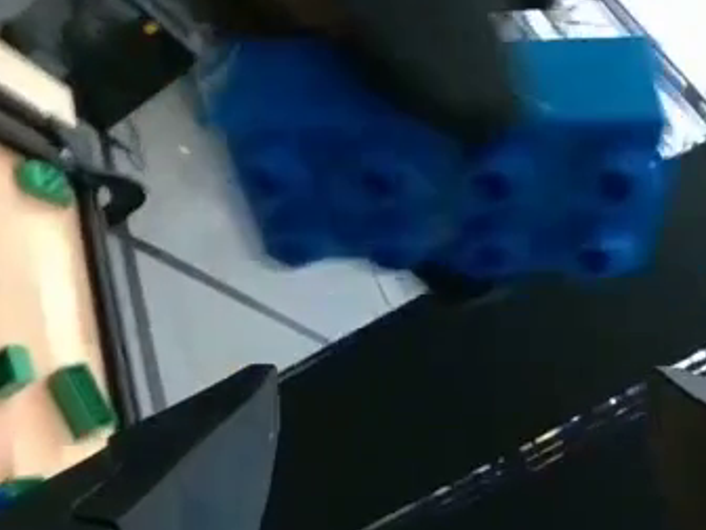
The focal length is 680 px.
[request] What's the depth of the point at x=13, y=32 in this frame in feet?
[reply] 8.3 ft.
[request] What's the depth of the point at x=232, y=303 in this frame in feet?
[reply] 10.2 ft.
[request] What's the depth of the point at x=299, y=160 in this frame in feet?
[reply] 0.4 ft.
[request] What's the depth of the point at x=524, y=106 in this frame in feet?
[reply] 0.3 ft.
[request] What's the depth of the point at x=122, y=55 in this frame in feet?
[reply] 8.7 ft.
